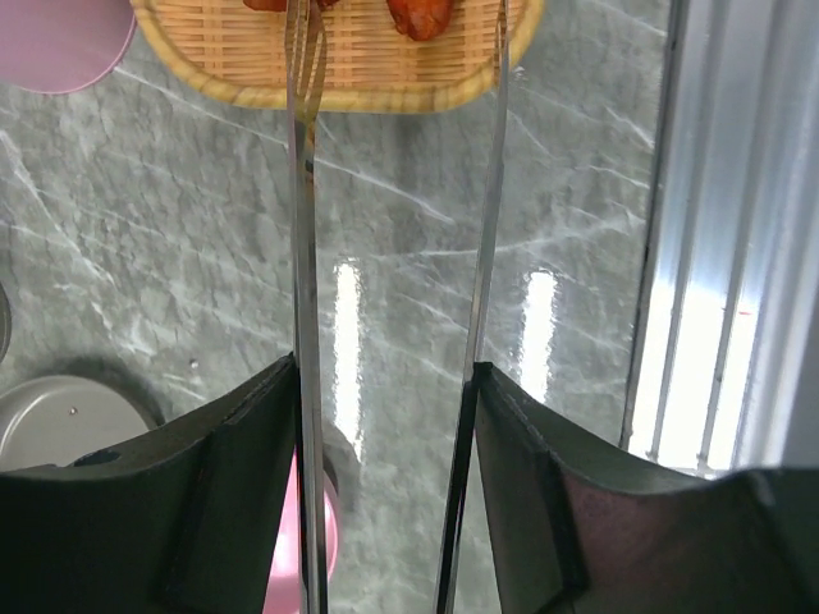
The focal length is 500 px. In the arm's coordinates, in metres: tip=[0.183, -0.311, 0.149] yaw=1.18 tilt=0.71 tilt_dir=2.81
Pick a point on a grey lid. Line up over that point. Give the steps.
Grey lid: pixel (58, 418)
Spot straight below the gripper: (412, 300)
Gap right in the image ≈ -0.215 m
Gap up in the image ≈ -0.076 m
Image right, in the arm's axes = (cos(yaw), sin(yaw)) = (cos(1.18), sin(1.18)) = (0.381, 0.925)
Image up, in the arm's axes = (-sin(yaw), cos(yaw)) = (-0.925, 0.381)
Move = gap right × image right + gap up × image up = -0.215 × (0.381, 0.925) + (-0.076) × (-0.925, 0.381) = (-0.012, -0.228) m
Target = tip + move = (0.183, -0.311) + (-0.012, -0.228) = (0.171, -0.539) m
Length of the move = √((-0.012)² + (-0.228)²) = 0.228 m
Lined up already (within 0.02 m)? 0.228 ≥ 0.02, so no
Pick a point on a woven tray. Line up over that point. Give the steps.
Woven tray: pixel (220, 45)
Spot straight below the gripper: (412, 300)
Gap right in the image ≈ -0.095 m
Gap up in the image ≈ 0.129 m
Image right, in the arm's axes = (cos(yaw), sin(yaw)) = (cos(1.18), sin(1.18)) = (0.381, 0.925)
Image up, in the arm's axes = (-sin(yaw), cos(yaw)) = (-0.925, 0.381)
Move = gap right × image right + gap up × image up = -0.095 × (0.381, 0.925) + 0.129 × (-0.925, 0.381) = (-0.156, -0.039) m
Target = tip + move = (0.183, -0.311) + (-0.156, -0.039) = (0.027, -0.350) m
Length of the move = √((-0.156)² + (-0.039)²) = 0.161 m
Lined up already (within 0.02 m)? 0.161 ≥ 0.02, so no
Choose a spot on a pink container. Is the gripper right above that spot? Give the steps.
Pink container: pixel (60, 45)
Spot straight below the gripper: (412, 300)
Gap right in the image ≈ -0.165 m
Gap up in the image ≈ 0.126 m
Image right, in the arm's axes = (cos(yaw), sin(yaw)) = (cos(1.18), sin(1.18)) = (0.381, 0.925)
Image up, in the arm's axes = (-sin(yaw), cos(yaw)) = (-0.925, 0.381)
Move = gap right × image right + gap up × image up = -0.165 × (0.381, 0.925) + 0.126 × (-0.925, 0.381) = (-0.179, -0.105) m
Target = tip + move = (0.183, -0.311) + (-0.179, -0.105) = (0.004, -0.416) m
Length of the move = √((-0.179)² + (-0.105)²) = 0.208 m
Lined up (within 0.02 m)? 0.208 ≥ 0.02, so no
